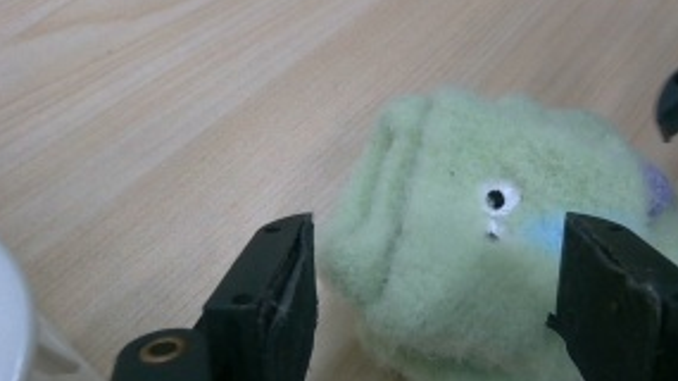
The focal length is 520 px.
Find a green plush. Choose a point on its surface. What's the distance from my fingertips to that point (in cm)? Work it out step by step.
Where the fingertips would meet: pixel (443, 248), depth ≈ 11.4 cm
Green plush: pixel (438, 234), depth ≈ 10.6 cm
Ahead = object depth - fingertip depth = 10.6 - 11.4 = -0.8 cm
Right of the fingertips ≈ -0.2 cm
Down from the fingertips ≈ -0.3 cm
Distance = √(ahead² + right² + down²) = √((-0.8)² + (-0.2)² + (-0.3)²) = 0.9 cm
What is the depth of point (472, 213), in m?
0.11
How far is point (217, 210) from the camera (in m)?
0.16
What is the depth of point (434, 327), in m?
0.10
